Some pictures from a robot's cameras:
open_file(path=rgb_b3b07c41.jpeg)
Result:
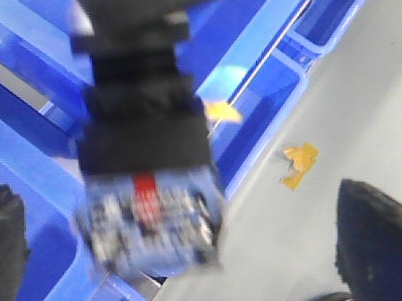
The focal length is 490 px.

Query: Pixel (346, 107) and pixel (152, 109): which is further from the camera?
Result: Pixel (346, 107).
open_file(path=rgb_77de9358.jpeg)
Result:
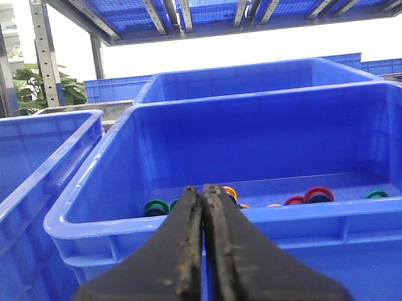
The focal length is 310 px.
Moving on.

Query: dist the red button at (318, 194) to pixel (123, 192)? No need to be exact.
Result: Roughly 25 cm.
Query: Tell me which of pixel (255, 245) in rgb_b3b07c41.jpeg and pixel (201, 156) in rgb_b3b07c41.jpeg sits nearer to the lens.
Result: Pixel (201, 156) in rgb_b3b07c41.jpeg.
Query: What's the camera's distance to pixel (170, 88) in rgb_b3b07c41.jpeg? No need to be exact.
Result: Roughly 15 cm.
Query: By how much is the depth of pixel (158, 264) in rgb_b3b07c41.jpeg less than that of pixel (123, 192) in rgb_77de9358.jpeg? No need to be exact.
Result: 22 cm.
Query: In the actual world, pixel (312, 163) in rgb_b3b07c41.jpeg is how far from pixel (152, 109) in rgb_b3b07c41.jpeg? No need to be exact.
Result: Roughly 114 cm.
